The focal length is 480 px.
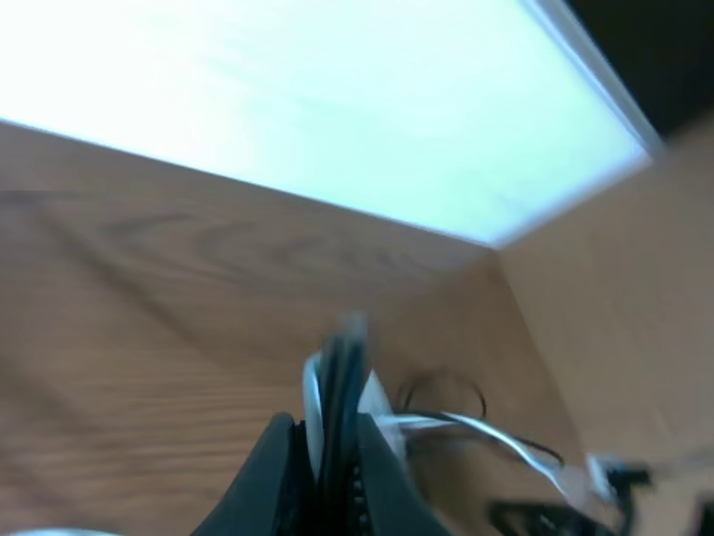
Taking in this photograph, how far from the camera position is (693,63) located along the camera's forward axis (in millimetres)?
773

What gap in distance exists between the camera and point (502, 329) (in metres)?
0.977

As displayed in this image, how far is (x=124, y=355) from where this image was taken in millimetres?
393

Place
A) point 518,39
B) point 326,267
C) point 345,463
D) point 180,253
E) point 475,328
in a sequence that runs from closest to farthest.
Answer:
point 345,463, point 180,253, point 518,39, point 326,267, point 475,328

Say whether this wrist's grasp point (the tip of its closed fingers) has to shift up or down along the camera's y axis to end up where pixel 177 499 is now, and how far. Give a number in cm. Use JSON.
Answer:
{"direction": "down", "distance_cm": 14.9}

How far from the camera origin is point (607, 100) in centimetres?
74.6

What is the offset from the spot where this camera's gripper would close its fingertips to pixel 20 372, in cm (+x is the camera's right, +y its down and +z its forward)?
(-23.6, 4.2, 23.5)

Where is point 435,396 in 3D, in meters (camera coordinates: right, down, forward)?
(0.110, 0.183, 0.697)

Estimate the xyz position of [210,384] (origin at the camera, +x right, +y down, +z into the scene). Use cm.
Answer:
(-13.7, 10.9, 44.0)

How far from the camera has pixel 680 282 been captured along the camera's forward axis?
2.975 feet

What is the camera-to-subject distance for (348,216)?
0.763m

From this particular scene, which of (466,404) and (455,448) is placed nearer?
(455,448)

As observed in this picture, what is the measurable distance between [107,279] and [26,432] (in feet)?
0.468

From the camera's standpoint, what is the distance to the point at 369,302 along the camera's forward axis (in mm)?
691

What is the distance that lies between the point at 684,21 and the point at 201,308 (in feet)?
2.400

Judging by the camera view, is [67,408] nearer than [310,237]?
Yes

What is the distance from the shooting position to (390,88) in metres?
0.553

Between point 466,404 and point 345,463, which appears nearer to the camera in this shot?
point 345,463

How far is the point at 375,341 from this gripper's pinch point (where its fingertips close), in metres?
0.568

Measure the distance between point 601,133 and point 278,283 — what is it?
0.618 meters

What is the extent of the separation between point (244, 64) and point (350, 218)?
348 millimetres

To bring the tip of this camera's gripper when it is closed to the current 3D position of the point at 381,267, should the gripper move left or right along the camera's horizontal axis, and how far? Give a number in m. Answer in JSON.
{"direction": "right", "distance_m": 0.044}

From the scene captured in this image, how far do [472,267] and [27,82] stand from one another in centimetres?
83.2

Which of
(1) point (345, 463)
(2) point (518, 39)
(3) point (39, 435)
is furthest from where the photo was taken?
(2) point (518, 39)

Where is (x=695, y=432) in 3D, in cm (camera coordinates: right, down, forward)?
(59.1, 28.8, 88.2)

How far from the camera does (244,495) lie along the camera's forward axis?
0.204 feet

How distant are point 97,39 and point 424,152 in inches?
17.65
